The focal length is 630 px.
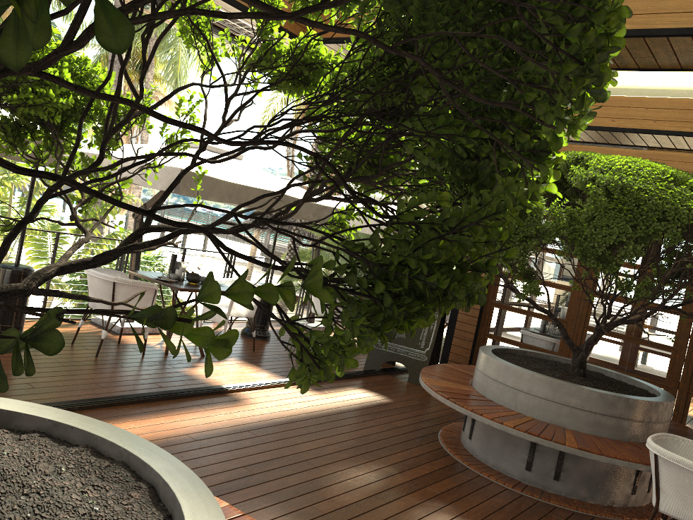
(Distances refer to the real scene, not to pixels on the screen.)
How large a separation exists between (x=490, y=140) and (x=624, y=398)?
4162mm

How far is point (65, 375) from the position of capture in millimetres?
5182

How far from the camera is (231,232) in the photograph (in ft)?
5.76

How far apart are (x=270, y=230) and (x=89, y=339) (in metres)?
19.0

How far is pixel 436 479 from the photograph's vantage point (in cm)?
460

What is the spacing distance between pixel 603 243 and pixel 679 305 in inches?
51.0

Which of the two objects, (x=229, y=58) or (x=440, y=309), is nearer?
(x=440, y=309)

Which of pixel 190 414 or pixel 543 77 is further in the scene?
pixel 190 414

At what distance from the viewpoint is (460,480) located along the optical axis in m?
4.68

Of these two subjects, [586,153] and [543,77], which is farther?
[586,153]

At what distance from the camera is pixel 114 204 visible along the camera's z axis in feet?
2.87

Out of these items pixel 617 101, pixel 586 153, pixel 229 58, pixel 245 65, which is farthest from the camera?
pixel 617 101

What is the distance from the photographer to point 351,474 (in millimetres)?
4357

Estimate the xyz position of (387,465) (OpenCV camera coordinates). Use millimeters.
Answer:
(306, 1522, 4679)

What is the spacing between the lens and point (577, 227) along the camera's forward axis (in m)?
4.17

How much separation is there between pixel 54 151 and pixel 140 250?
85cm

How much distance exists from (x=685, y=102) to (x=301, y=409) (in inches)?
164

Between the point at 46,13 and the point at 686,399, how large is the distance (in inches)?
334

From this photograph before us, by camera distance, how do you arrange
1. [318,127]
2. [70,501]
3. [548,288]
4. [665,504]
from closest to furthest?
1. [70,501]
2. [318,127]
3. [665,504]
4. [548,288]

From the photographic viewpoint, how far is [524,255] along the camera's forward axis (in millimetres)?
4437

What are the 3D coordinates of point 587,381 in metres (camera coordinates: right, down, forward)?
(1.97, 0.99, 5.16)

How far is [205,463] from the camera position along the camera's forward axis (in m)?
4.02

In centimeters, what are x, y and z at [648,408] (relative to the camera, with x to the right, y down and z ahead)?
(229, 112, 478)
